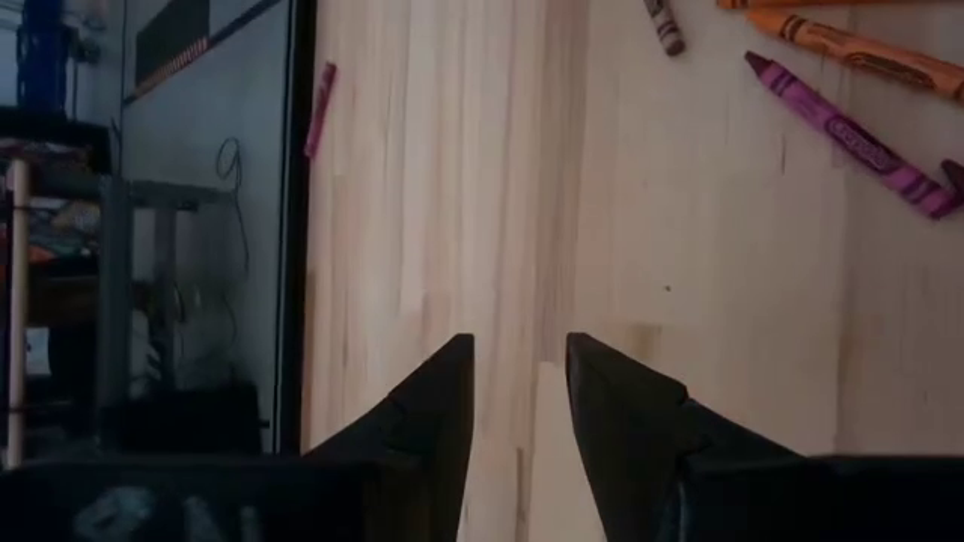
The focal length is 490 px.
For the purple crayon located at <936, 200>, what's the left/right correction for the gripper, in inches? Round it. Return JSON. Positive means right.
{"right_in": 5}

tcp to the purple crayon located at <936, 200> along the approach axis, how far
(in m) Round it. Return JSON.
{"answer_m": 0.06}

